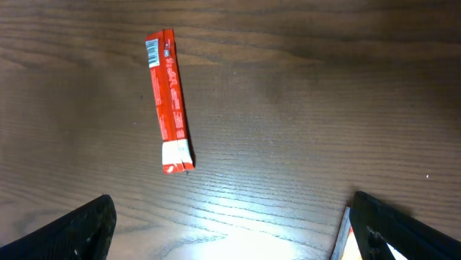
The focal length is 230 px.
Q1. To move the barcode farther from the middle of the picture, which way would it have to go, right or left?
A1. Left

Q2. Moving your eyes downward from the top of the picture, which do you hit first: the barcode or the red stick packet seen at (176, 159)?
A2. The barcode

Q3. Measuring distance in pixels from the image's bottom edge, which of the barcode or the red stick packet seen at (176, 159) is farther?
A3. The barcode

